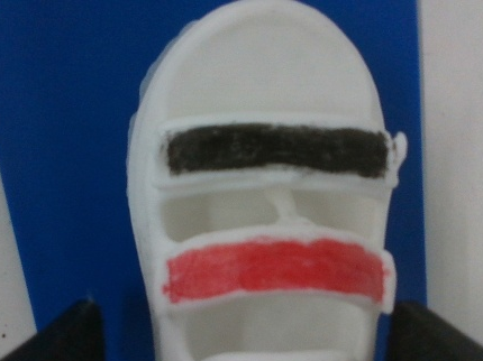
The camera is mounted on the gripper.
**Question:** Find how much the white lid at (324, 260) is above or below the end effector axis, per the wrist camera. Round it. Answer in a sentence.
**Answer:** I can't spot any white lid.

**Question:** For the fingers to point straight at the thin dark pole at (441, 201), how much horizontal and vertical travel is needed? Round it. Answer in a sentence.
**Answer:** I can't tell, because I don't see any thin dark pole.

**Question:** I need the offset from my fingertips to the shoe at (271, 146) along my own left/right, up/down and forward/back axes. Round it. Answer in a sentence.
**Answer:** In gripper coordinates, the offset from the fingertips to the shoe at (271, 146) is 0.00 m right, 0.05 m up and 0.01 m back.

